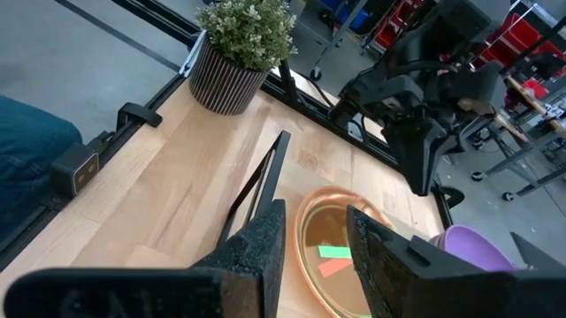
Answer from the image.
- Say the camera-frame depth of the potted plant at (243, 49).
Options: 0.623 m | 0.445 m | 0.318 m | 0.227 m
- 0.445 m
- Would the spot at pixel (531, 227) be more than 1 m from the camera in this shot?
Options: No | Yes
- Yes
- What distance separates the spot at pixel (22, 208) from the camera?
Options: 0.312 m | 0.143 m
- 0.312 m
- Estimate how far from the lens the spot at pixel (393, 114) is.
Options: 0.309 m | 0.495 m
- 0.309 m
